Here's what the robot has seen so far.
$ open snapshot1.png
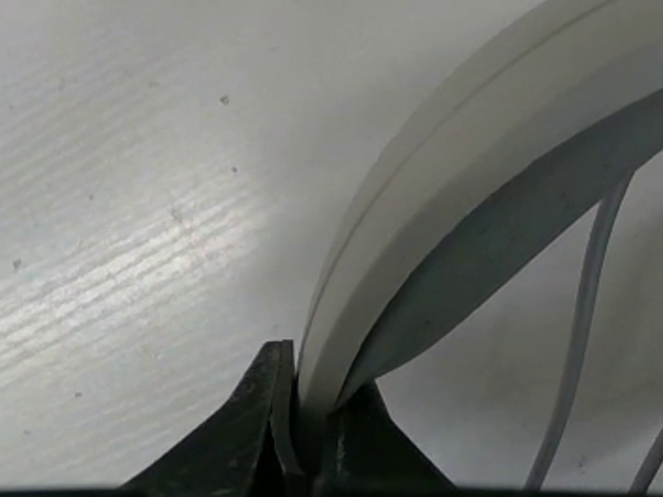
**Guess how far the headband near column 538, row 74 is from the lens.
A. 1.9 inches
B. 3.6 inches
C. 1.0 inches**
B. 3.6 inches

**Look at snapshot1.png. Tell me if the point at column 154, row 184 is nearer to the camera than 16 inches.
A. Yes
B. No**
A. Yes

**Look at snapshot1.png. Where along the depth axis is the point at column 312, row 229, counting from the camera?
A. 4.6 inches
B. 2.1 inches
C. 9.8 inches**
C. 9.8 inches

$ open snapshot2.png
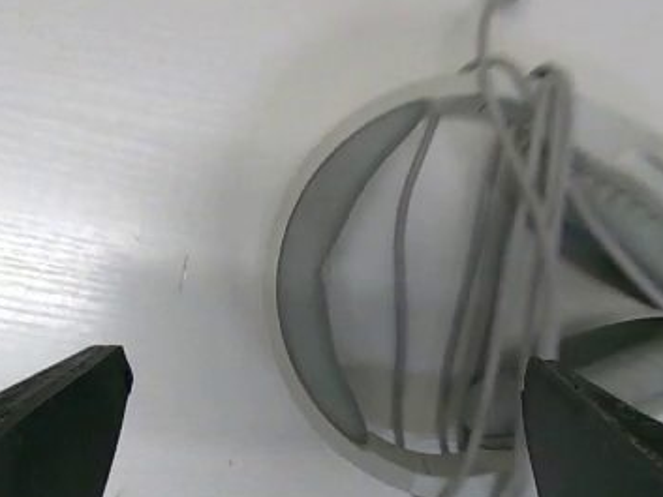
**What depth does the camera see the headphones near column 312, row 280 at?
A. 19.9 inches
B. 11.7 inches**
B. 11.7 inches

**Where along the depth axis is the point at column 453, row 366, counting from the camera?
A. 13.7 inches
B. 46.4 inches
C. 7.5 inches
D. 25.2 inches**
A. 13.7 inches

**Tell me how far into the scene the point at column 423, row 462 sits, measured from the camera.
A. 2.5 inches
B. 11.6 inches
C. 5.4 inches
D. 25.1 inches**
B. 11.6 inches

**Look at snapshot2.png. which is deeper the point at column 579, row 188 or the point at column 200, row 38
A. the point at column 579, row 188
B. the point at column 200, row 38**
B. the point at column 200, row 38

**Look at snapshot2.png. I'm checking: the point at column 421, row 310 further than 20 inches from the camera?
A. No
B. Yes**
A. No

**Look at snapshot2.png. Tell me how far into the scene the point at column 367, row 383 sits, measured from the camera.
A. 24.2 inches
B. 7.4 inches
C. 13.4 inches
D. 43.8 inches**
C. 13.4 inches

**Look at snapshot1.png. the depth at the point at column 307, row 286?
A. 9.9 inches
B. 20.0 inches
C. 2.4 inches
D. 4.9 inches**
A. 9.9 inches

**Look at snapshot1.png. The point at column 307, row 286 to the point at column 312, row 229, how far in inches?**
0.8 inches

